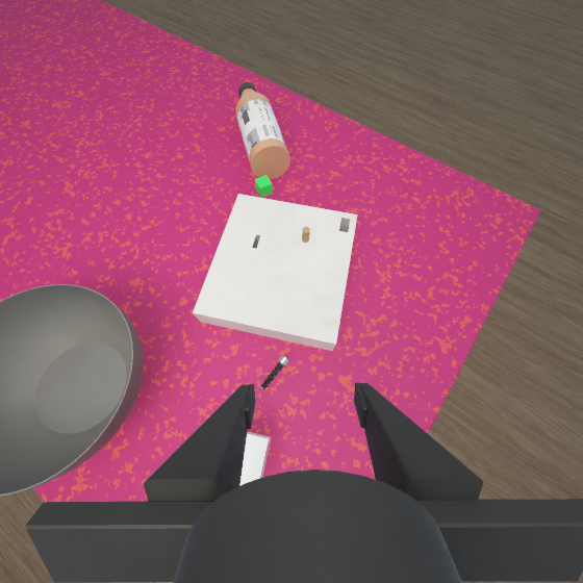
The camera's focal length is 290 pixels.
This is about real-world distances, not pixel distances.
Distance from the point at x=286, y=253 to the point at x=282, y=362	0.131 meters
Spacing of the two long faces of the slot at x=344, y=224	0.011 meters
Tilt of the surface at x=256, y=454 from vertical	90 degrees
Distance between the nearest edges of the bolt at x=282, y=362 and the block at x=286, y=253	0.019 meters
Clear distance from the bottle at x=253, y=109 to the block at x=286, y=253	0.053 meters
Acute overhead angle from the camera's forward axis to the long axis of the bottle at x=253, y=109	15 degrees
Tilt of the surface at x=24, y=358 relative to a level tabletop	45 degrees
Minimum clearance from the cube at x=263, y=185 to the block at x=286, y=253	0.027 meters
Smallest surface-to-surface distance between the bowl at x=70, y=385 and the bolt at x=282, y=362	0.118 meters
